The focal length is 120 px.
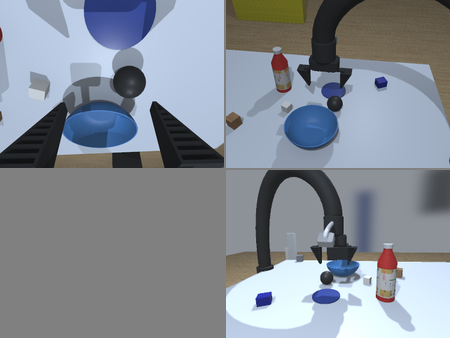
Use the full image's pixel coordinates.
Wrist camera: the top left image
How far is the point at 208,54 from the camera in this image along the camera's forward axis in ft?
0.707

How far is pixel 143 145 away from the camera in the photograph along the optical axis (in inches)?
18.19

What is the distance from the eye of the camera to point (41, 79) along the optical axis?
0.239 m

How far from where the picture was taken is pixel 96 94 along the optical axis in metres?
0.274

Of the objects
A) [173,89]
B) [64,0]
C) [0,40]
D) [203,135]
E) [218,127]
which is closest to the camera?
[64,0]

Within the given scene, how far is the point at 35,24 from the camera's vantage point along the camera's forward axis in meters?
0.174

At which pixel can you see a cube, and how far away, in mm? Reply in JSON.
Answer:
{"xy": [39, 89], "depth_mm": 222}

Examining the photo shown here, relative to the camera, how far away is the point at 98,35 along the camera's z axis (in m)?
0.183

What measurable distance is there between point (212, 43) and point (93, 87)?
22.6 cm

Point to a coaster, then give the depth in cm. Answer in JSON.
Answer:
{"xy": [119, 21], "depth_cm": 17.1}

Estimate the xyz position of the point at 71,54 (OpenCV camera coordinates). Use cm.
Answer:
(-6.9, -5.0, 20.6)

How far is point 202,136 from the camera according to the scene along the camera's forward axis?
0.433m

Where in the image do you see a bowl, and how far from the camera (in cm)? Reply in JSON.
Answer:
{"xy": [100, 125], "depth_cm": 34.2}

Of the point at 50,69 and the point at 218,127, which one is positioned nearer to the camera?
the point at 50,69

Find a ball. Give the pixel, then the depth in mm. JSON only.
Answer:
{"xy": [129, 82], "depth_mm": 186}

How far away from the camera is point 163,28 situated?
18.3 cm

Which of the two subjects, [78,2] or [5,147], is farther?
[5,147]

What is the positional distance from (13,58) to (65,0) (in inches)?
5.35

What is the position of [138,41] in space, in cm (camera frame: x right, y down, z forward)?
(4.2, -6.7, 19.1)

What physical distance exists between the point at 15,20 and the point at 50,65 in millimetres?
78

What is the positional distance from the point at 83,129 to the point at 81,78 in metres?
0.159
